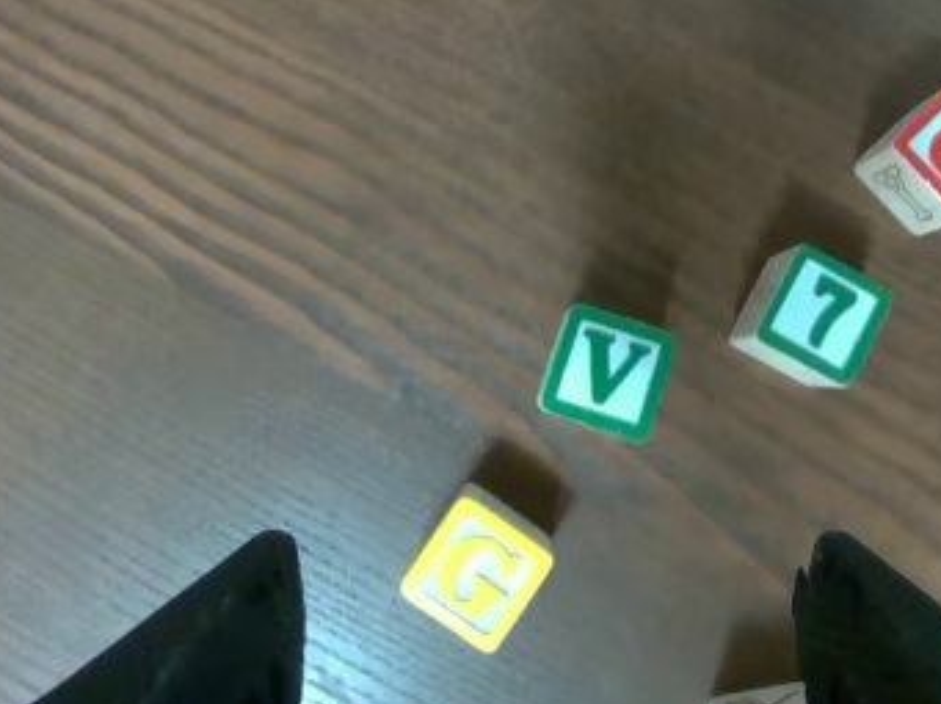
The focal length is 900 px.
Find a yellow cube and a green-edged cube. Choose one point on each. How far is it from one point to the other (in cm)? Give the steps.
Yellow cube: pixel (478, 570), depth ≈ 23.1 cm
Green-edged cube: pixel (608, 374), depth ≈ 23.9 cm
Offset in the image plane ≈ 6.0 cm
Depth offset = 23.9 − 23.1 = 0.8 cm
Straight-line distance = √(offset in the image plane² + depth offset²) = √(6.0² + 0.8²) = 6.1 cm
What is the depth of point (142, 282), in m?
0.266
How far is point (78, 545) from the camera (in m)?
0.257
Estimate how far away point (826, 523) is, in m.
0.266
